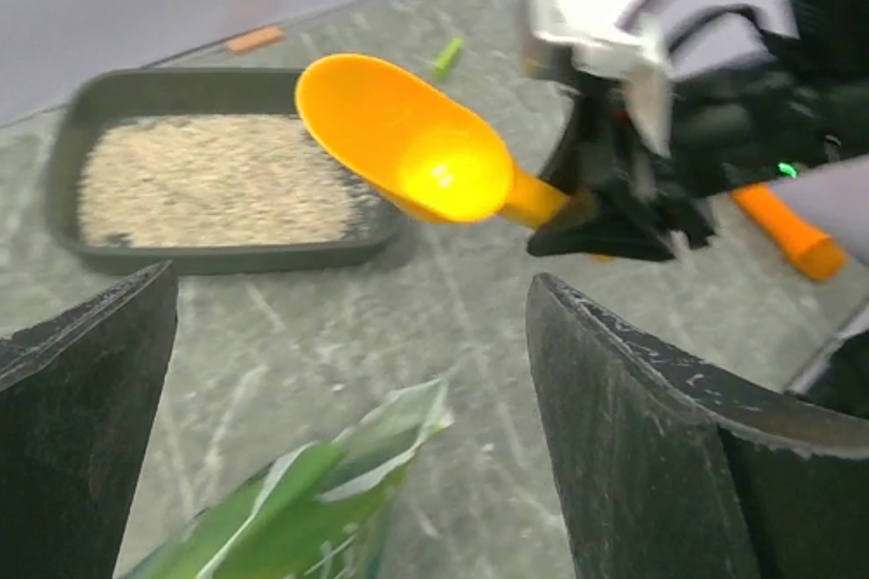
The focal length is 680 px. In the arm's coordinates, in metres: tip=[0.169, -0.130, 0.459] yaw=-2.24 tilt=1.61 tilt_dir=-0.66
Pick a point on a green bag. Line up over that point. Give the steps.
Green bag: at (294, 541)
Spot straight below the gripper: (309, 573)
Offset right in the picture ~ -0.008 m
Offset up in the picture ~ 0.007 m
Picture right, in the arm's axes = (cos(yaw), sin(yaw)) = (cos(-2.24), sin(-2.24)) = (-0.620, -0.784)
Picture up, in the arm's axes = (-sin(yaw), cos(yaw)) = (0.784, -0.620)
Move = offset right * picture right + offset up * picture up = -0.008 * (-0.620, -0.784) + 0.007 * (0.784, -0.620) = (0.010, 0.002) m
Target = tip + move = (0.169, -0.130) + (0.010, 0.002) = (0.179, -0.128) m
Distance to move = sqrt(0.010**2 + 0.002**2) = 0.010 m
Lined up already (within 0.02 m)? 0.010 < 0.02, so yes
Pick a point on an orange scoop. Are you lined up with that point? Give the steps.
Orange scoop: at (398, 130)
Spot straight below the gripper: (309, 573)
Offset right in the picture ~ 0.025 m
Offset up in the picture ~ 0.159 m
Picture right, in the arm's axes = (cos(yaw), sin(yaw)) = (cos(-2.24), sin(-2.24)) = (-0.620, -0.784)
Picture up, in the arm's axes = (-sin(yaw), cos(yaw)) = (0.784, -0.620)
Move = offset right * picture right + offset up * picture up = 0.025 * (-0.620, -0.784) + 0.159 * (0.784, -0.620) = (0.109, -0.118) m
Target = tip + move = (0.169, -0.130) + (0.109, -0.118) = (0.278, -0.248) m
Distance to move = sqrt(0.109**2 + (-0.118)**2) = 0.161 m
Lined up (within 0.02 m)? 0.161 >= 0.02, so no
